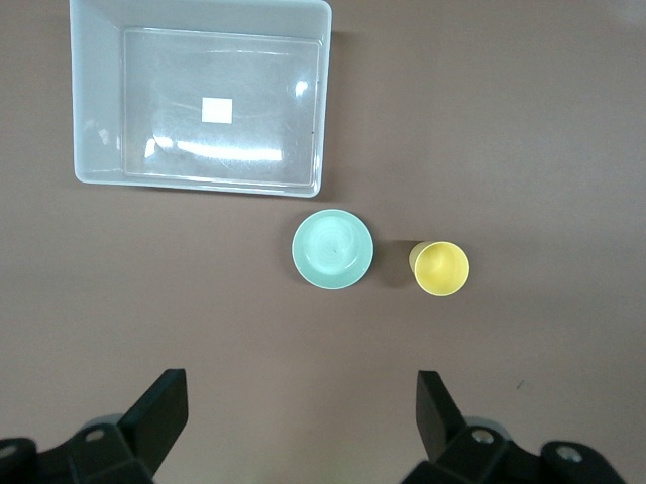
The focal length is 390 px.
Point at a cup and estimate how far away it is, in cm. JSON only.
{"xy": [439, 267], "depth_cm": 58.8}
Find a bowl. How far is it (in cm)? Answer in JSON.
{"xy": [333, 249], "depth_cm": 62.0}
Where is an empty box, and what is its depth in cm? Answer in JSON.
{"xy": [99, 122], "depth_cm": 54.1}
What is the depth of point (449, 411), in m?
0.12
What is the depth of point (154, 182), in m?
0.58
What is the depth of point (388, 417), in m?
0.66
